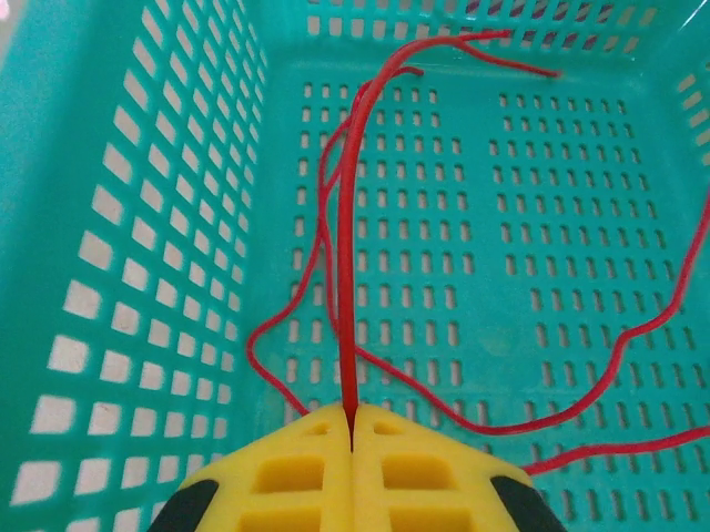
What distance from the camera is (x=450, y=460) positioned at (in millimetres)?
69

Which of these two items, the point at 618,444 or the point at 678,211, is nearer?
the point at 618,444

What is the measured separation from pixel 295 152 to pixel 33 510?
157 mm

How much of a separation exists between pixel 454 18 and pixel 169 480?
8.91 inches

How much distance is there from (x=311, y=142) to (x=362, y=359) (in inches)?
3.97

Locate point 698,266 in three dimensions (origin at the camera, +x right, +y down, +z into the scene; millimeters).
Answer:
(151, 0, 186)

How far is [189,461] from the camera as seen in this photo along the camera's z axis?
0.396 feet

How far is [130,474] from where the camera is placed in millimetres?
95

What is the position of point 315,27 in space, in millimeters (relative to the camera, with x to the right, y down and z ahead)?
(-16, -117, 211)

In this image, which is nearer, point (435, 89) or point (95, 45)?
point (95, 45)

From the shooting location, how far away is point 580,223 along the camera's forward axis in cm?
19.3

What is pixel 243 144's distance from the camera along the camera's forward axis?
171 millimetres

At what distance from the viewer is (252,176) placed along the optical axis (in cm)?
18.0

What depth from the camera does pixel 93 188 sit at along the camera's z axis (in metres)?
0.09

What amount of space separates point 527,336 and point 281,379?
0.10m

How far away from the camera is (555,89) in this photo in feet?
0.72

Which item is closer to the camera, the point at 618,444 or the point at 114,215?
the point at 114,215
